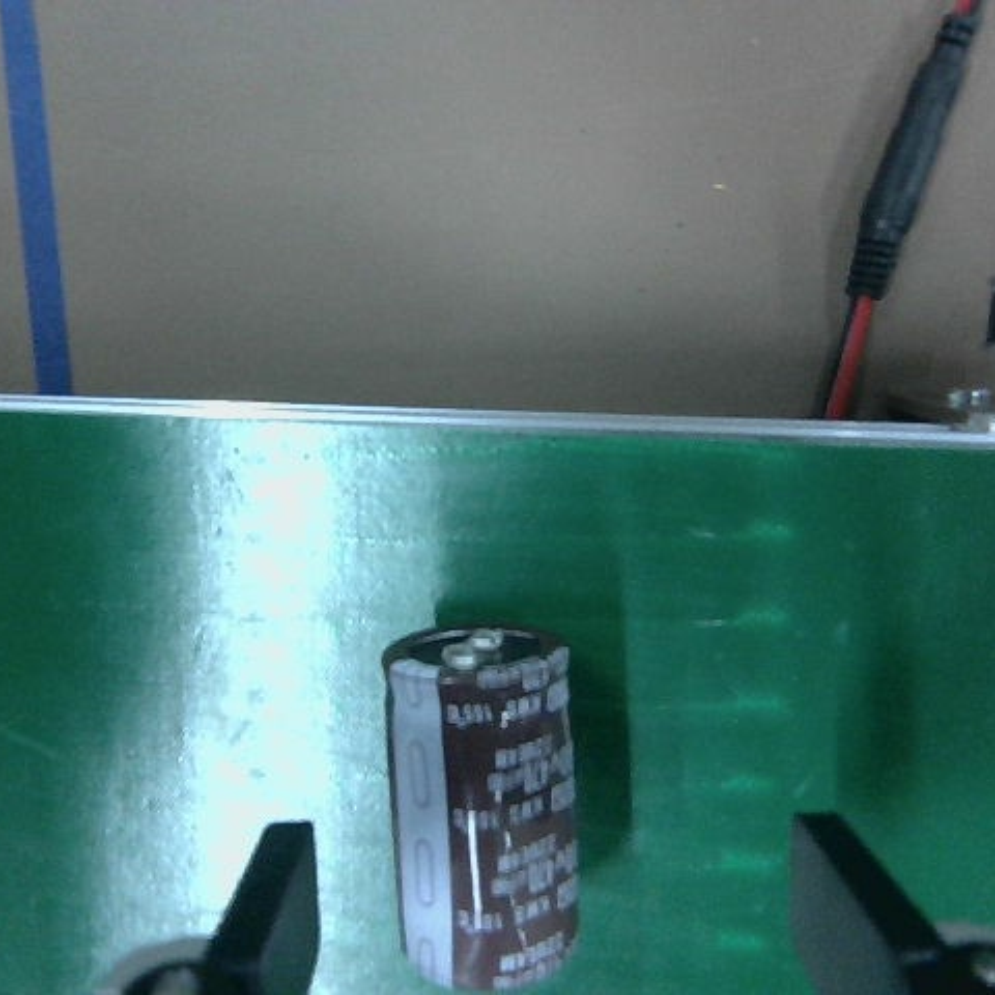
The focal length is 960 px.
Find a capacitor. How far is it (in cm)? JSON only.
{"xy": [475, 695], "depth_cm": 14.4}
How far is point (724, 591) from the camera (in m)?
0.161
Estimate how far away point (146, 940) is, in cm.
18.7
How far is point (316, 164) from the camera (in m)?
0.232
